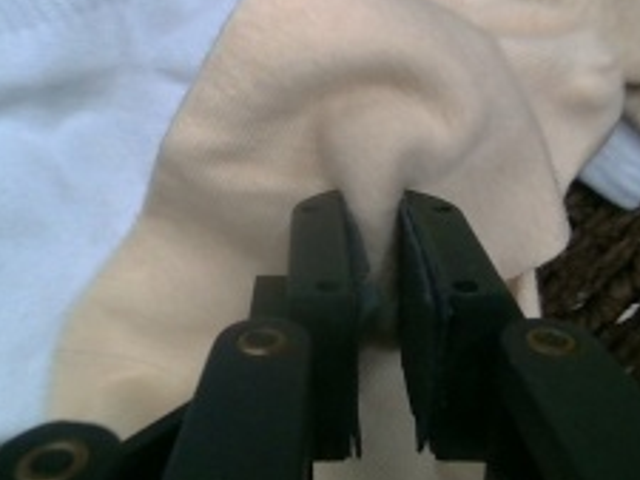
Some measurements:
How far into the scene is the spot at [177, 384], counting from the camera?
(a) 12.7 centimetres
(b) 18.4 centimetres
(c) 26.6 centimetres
(a)
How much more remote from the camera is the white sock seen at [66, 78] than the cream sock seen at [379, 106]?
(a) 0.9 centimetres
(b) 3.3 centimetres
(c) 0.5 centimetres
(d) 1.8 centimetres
(b)
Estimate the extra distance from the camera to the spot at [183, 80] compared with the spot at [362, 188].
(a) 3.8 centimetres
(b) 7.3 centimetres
(a)
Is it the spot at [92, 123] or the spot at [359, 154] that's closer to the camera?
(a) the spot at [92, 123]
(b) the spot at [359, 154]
(b)
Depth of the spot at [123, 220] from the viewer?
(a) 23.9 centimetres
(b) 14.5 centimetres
(b)
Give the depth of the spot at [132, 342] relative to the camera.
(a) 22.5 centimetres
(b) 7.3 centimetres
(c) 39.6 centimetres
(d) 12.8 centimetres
(d)
